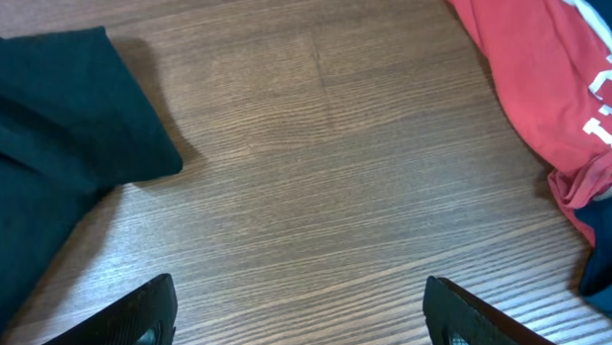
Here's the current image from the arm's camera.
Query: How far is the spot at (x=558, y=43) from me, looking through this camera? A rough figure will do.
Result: Approximately 28 centimetres.
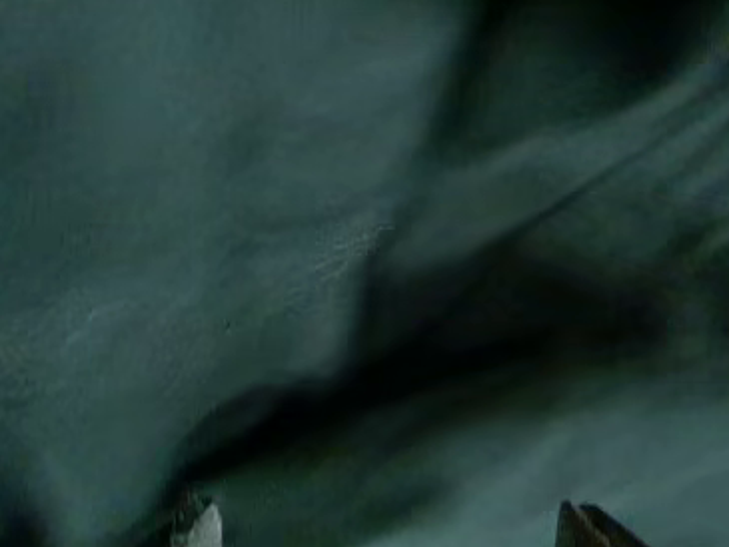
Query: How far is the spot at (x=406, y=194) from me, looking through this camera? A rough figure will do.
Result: Approximately 16 centimetres.
